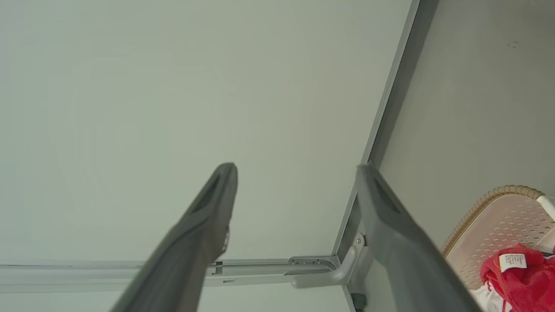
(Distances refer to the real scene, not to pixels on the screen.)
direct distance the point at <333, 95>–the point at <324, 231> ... 0.490 m
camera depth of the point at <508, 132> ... 0.507 m
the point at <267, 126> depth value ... 0.799 m
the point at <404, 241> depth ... 0.077 m
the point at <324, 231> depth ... 1.032 m
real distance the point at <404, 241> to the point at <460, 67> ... 0.678 m
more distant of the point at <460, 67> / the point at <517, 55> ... the point at <460, 67>
